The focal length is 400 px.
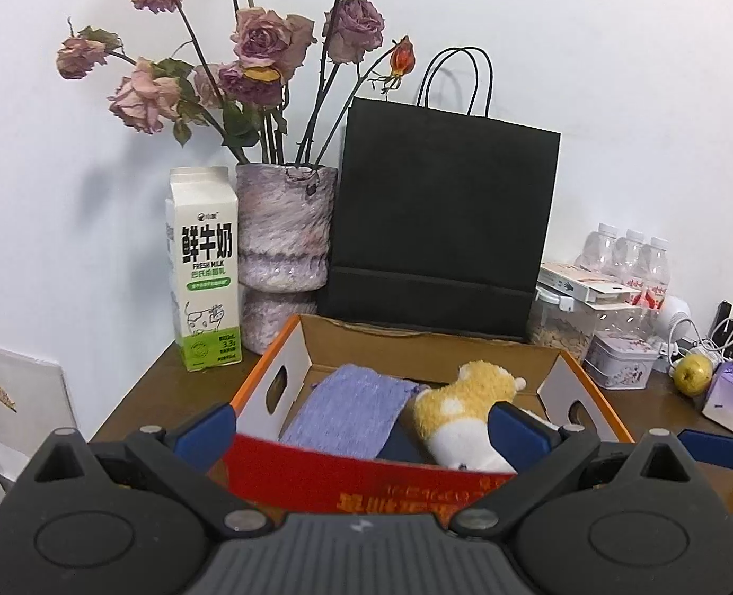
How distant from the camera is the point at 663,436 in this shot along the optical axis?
76 mm

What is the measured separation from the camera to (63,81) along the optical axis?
450 millimetres

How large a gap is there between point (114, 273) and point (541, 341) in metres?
0.66

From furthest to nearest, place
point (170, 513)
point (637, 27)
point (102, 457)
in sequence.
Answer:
1. point (637, 27)
2. point (102, 457)
3. point (170, 513)

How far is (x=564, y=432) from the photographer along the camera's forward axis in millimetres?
95

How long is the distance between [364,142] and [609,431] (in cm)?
38.5

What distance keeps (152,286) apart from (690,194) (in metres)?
0.95

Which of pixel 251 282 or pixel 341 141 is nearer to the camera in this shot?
pixel 251 282

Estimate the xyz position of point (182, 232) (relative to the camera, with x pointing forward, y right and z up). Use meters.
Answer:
(0.374, -0.190, 0.068)

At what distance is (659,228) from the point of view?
0.54m

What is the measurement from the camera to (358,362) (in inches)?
18.13

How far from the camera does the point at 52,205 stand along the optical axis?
0.52 meters

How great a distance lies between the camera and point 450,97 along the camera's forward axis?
19.36 inches

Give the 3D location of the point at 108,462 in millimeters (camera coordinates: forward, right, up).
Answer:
(77, -64, -41)

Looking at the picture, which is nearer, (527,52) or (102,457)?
(102,457)

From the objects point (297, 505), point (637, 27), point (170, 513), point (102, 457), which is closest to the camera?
point (170, 513)

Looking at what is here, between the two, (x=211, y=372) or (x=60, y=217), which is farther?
(x=60, y=217)

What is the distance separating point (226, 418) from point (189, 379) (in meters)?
0.33

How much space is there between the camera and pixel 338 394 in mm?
370

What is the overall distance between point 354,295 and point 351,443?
200 millimetres

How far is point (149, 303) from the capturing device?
58.1 cm

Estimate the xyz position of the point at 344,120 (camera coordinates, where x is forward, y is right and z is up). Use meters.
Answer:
(0.494, -0.029, 0.238)

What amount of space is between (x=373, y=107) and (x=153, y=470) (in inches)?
16.58
